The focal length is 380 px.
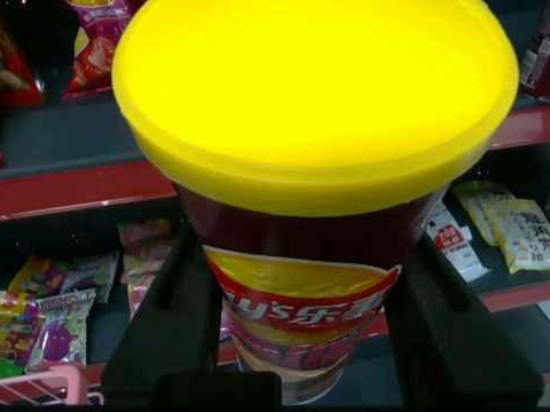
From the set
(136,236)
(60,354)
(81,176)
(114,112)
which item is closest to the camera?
(81,176)

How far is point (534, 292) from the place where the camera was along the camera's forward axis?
73.5 centimetres

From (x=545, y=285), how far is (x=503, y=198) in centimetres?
21.7

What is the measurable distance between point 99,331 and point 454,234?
72.5 cm

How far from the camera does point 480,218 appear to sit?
2.725 ft

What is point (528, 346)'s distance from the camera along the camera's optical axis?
1.01m

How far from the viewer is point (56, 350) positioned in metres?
0.64

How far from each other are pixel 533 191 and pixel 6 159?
100.8 cm

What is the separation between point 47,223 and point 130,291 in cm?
25.1

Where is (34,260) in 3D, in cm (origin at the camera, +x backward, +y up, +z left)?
(-79.9, -11.9, 52.5)

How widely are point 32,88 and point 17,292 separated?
0.46 m

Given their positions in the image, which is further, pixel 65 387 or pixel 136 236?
pixel 136 236

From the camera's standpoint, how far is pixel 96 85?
482mm

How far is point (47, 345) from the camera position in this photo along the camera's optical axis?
2.112 ft

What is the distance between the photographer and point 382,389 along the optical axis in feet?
3.20

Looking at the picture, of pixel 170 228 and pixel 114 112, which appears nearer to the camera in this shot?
pixel 114 112

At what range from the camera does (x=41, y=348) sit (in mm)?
641

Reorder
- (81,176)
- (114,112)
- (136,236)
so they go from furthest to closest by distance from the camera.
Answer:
(136,236)
(114,112)
(81,176)

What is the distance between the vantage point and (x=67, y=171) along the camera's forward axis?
1.154 feet

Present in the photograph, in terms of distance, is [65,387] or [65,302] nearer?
[65,387]

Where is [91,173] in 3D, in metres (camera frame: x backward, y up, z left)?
(-0.351, 0.031, 0.175)

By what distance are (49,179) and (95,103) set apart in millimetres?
163

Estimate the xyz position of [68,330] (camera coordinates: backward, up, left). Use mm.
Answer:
(-655, -224, 371)
